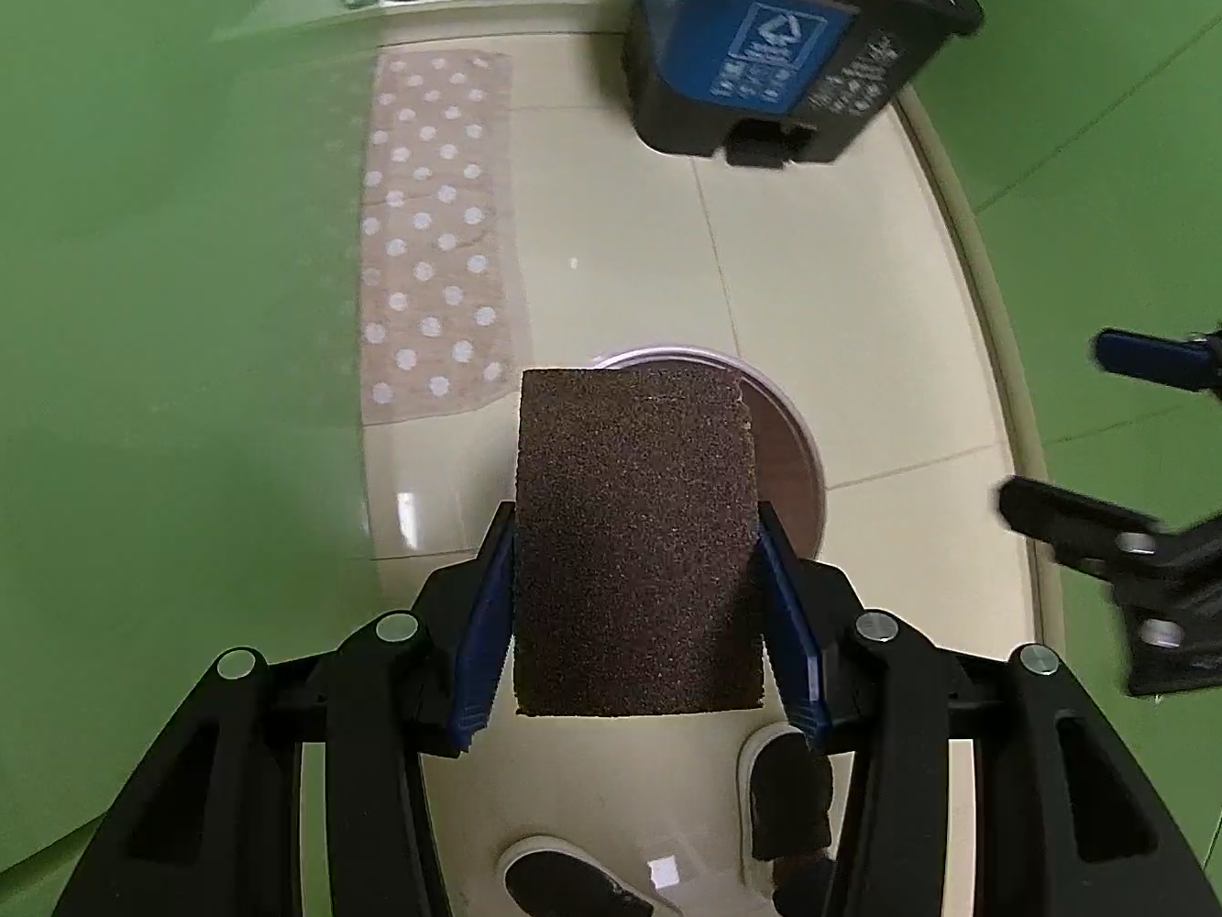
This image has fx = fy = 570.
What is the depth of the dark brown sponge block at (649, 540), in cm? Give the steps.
Actual span ≈ 4.5 cm
Opposite edges: (517, 543), (755, 539)
Apparent span = √((755 - 517)² + (543 - 539)²) = 238 px
Depth = focal length · actual span / apparent span = 570 · 4.5 / 238 = 10.8 cm
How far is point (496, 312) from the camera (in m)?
0.652
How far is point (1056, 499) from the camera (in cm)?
11.5
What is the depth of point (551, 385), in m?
0.114
